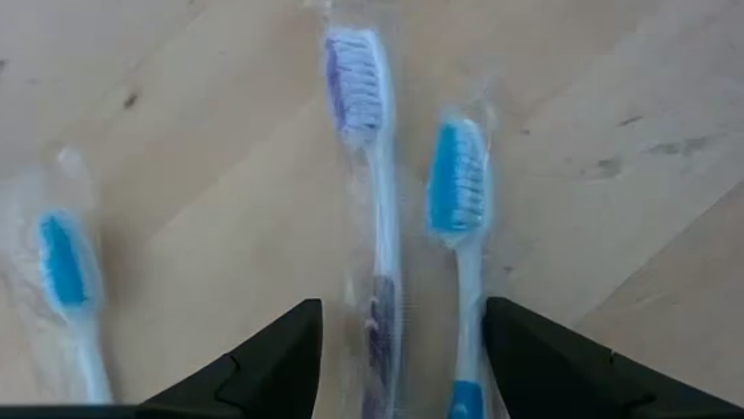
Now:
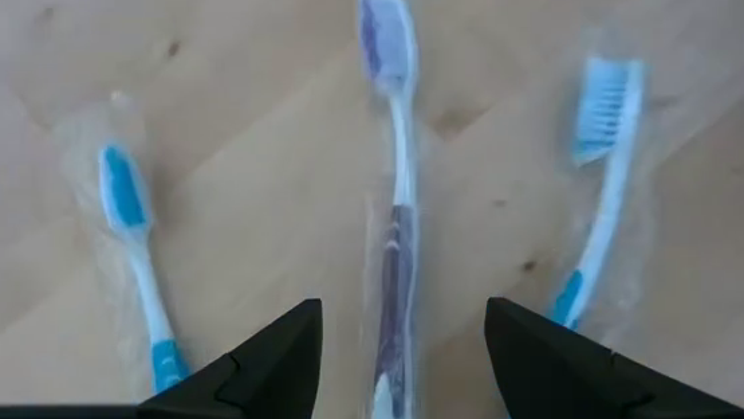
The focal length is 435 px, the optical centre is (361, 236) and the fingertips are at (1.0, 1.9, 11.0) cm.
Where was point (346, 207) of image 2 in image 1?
[318, 279]
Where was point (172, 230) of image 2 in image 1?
[122, 307]
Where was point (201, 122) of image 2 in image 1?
[157, 182]
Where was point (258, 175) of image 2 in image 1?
[219, 241]
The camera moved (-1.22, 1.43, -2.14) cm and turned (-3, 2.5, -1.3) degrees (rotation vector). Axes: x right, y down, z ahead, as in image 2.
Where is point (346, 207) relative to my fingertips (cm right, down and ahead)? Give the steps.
Same point in image 1: (318, 279)
Lens distortion: small
Corrected for the turn = (318, 279) rotated by (3, -2.5, 1.3) degrees = (298, 255)
Disparity in x = 298 - 346 = -48 px
Pixels from centre = 298 - 361 = -63 px
Depth = (focal length * move right - pixels from centre * move ahead) / disparity = (435 * (-1.22) - (-63) * (-2.14)) / (-48) = (-530.7 - 134.82) / (-48) = -665.52 / (-48) = 13.9 cm
Right of the camera = (x - centre x) * depth / focal length = (346 - 361) * 13.9 / 435 = -0.5 cm
Down from the camera = (y - centre y) * depth / focal length = (207 - 236) * 13.9 / 435 = -0.9 cm
Offset = (right, down, depth) - fingertips = (-0.5, -0.9, 13.9) - (1.0, 1.9, 11.0) = (-1.5, -2.8, 2.9) cm
Between the fingers? no
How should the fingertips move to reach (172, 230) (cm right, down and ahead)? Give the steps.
Same point in image 1: (122, 307)
Lens distortion: small
Corrected for the turn = (122, 307) rotated by (3, -2.5, 1.3) degrees = (97, 280)
Disparity in x = 97 - 172 = -75 px
Pixels from centre = 97 - 361 = -264 px
Depth = (focal length * move right - pixels from centre * move ahead) / disparity = (435 * (-1.22) - (-264) * (-2.14)) / (-75) = (-530.7 - 564.96) / (-75) = -1095.66 / (-75) = 14.6 cm
Right of the camera = (x - centre x) * depth / focal length = (172 - 361) * 14.6 / 435 = -6.3 cm
Down from the camera = (y - centre y) * depth / focal length = (230 - 236) * 14.6 / 435 = -0.2 cm
Offset = (right, down, depth) - fingertips = (-6.3, -0.2, 14.6) - (1.0, 1.9, 11.0) = (-7.3, -2.1, 3.6) cm
Between the fingers? no
